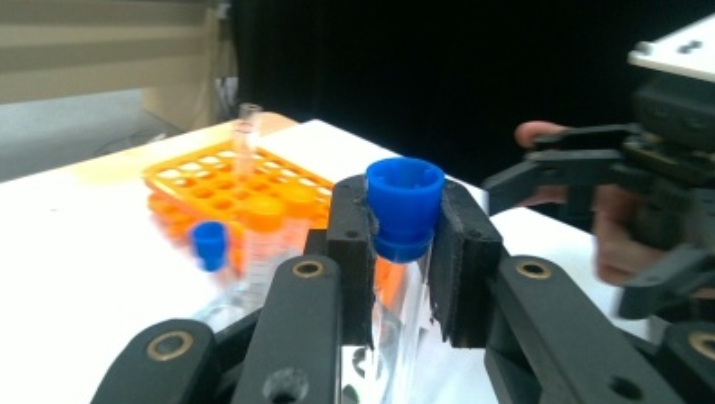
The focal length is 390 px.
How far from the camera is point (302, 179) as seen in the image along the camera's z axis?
38.8 centimetres

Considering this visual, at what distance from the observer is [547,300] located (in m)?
0.064

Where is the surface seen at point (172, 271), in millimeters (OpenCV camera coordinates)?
(-149, 56, 313)

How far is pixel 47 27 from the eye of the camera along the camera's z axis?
48.44 inches

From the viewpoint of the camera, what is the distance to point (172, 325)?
0.061 m

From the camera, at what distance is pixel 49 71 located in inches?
50.71

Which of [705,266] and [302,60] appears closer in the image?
[705,266]

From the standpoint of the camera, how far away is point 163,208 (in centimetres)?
34.4

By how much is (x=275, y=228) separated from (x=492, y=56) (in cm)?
101.8

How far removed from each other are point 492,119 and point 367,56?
1.511 feet

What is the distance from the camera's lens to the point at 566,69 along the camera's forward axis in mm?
945

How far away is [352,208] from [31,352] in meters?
0.262

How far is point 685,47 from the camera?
0.669 feet

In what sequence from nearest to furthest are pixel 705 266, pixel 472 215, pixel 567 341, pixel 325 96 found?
1. pixel 567 341
2. pixel 472 215
3. pixel 705 266
4. pixel 325 96

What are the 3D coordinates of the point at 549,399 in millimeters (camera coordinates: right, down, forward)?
(27, 27, 54)

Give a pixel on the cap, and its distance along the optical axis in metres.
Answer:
(405, 208), 0.094 metres

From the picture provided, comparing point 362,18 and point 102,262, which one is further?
point 362,18

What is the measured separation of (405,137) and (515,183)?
1.053m
